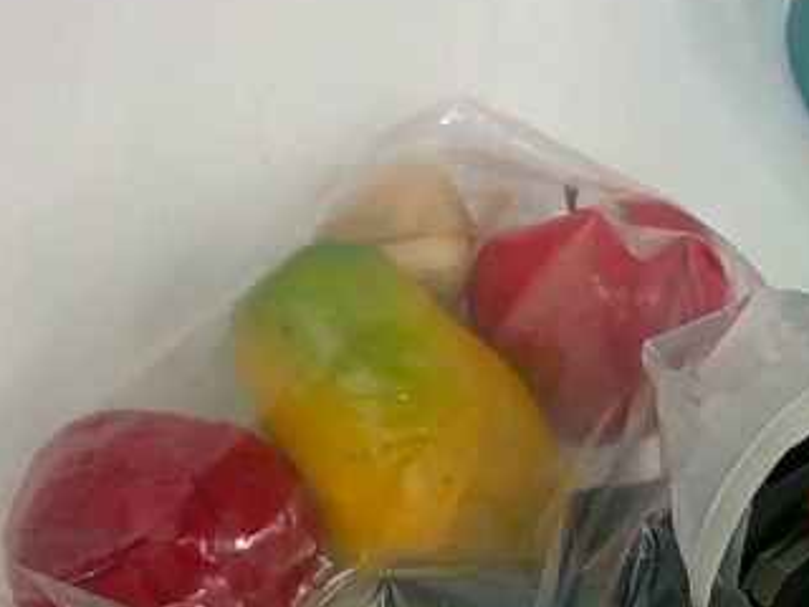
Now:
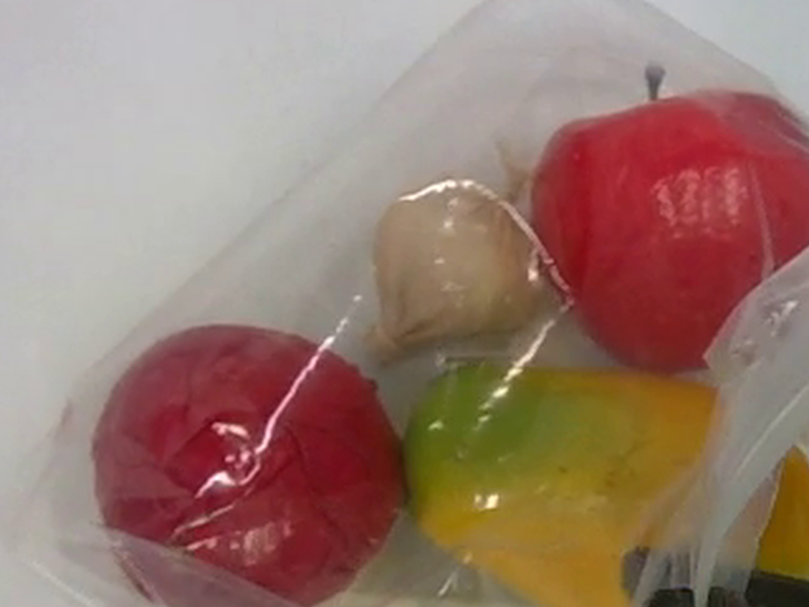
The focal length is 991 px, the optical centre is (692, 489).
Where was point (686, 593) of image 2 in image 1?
on the gripper
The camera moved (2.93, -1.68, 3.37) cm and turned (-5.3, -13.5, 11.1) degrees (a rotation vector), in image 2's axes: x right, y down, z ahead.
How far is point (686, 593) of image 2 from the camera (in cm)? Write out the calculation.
In image 1: it moves with the camera, so can't triangulate
Depth: about 14.5 cm
